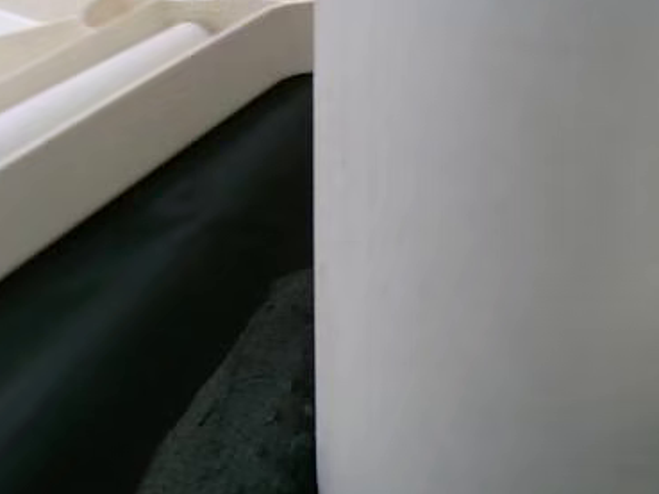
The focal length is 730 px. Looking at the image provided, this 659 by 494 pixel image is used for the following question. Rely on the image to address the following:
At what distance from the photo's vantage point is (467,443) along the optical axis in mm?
55

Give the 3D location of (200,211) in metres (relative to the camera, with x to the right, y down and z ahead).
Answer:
(-0.042, -0.012, 0.254)

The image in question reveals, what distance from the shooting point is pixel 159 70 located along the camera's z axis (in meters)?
0.27

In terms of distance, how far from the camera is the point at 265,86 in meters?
0.30

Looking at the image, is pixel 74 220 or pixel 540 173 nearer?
pixel 540 173

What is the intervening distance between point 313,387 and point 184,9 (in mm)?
265

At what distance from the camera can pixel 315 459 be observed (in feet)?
0.21

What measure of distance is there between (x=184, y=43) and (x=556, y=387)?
0.846ft

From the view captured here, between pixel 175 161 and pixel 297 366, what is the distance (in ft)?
0.72

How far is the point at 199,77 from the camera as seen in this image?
0.28 m

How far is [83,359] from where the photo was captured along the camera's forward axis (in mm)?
214

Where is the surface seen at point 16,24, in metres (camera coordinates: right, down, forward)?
(-0.147, -0.106, 0.364)

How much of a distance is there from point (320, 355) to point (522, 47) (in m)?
0.03

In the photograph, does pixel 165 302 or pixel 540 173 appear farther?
pixel 165 302

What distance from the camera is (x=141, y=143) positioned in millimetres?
266

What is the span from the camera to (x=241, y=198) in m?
0.26

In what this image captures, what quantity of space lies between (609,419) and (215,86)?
0.25 m

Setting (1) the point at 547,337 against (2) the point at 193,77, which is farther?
(2) the point at 193,77

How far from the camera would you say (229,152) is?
276 mm

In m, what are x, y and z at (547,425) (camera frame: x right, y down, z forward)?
(0.016, 0.013, 0.053)
